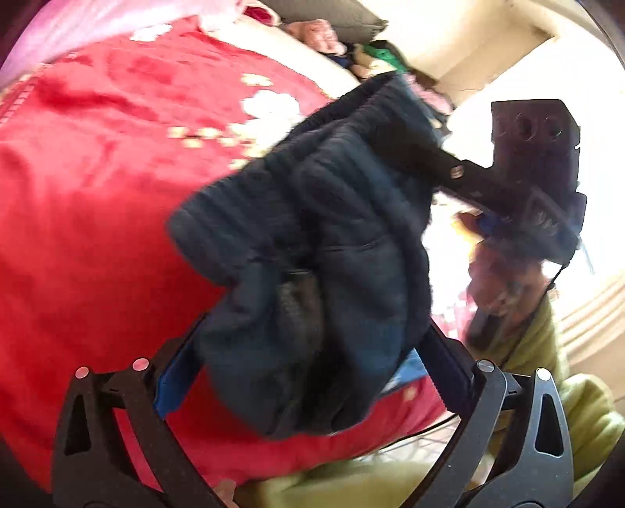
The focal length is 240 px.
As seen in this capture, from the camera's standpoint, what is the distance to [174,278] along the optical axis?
5.19 inches

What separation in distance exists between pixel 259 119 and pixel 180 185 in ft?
0.52

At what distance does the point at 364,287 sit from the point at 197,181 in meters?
0.16

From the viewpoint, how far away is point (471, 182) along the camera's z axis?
8.7 cm

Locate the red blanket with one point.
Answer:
[97,215]

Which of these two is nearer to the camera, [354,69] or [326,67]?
[326,67]

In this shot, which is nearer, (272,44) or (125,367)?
(125,367)

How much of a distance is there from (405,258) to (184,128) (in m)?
0.23

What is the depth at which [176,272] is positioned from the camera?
5.29 inches

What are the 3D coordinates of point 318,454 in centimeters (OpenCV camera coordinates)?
(0.5, 15.9, 13.7)

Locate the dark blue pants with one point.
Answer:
[312,242]

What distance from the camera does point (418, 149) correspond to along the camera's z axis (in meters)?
0.09

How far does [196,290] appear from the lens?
0.453 feet

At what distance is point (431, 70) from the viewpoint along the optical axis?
1852 mm

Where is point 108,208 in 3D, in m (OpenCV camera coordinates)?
(-0.137, -0.027, 0.117)

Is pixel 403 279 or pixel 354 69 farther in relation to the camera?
pixel 354 69

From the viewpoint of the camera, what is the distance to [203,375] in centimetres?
11.6

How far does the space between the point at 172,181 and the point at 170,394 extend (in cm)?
15.7

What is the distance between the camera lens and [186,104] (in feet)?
0.67
